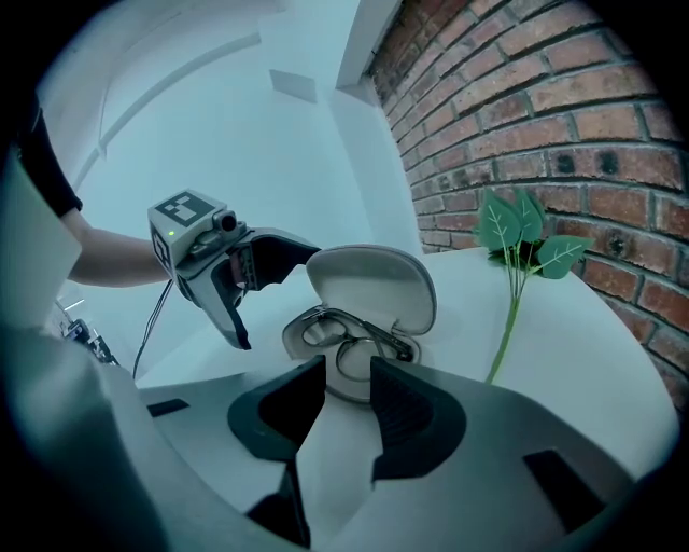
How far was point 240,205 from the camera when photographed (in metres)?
0.634

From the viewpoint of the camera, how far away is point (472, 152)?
0.270 meters

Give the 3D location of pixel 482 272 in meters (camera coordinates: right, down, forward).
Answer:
(0.210, -0.003, 0.204)

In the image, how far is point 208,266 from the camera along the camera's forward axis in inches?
5.07

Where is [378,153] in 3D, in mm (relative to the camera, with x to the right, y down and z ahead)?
(127, -461, 531)

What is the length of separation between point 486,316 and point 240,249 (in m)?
0.291

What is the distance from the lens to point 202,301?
0.360 ft

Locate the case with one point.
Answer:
[371, 286]

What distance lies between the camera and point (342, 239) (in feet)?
2.424

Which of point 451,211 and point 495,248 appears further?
point 451,211

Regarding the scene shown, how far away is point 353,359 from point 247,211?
769 millimetres

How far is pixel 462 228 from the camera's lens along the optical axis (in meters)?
0.406

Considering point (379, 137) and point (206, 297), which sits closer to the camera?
point (206, 297)

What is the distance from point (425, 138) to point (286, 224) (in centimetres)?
62.5

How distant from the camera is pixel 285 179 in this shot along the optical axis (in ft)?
2.064

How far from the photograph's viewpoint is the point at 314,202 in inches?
26.57

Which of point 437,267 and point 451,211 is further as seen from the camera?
point 451,211

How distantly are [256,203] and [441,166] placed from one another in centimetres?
72.8
